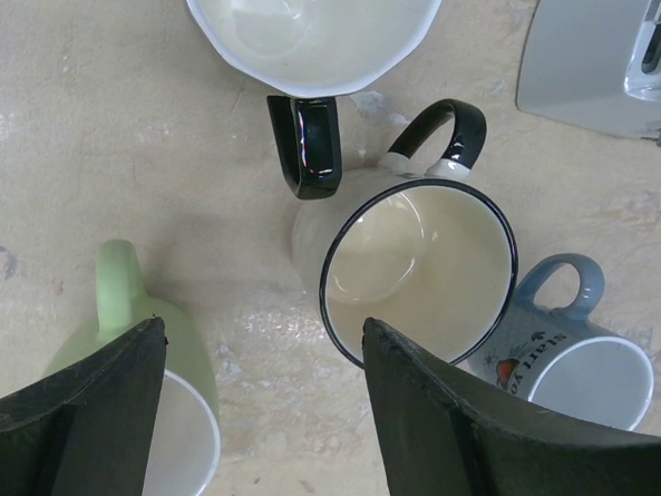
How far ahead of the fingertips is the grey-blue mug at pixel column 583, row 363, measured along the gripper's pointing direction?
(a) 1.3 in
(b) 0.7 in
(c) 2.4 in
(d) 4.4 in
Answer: c
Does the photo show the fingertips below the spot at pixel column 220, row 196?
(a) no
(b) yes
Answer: b
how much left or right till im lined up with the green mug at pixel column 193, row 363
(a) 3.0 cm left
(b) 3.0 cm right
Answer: a
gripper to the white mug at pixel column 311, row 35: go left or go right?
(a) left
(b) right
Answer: b
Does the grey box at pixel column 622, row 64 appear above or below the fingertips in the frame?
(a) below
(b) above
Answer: b
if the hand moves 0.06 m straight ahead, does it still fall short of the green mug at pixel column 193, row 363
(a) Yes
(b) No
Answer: b
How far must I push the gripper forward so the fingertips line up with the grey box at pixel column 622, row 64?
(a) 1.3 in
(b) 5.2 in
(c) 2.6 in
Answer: b
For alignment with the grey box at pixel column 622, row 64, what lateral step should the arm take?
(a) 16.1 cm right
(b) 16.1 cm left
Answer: a
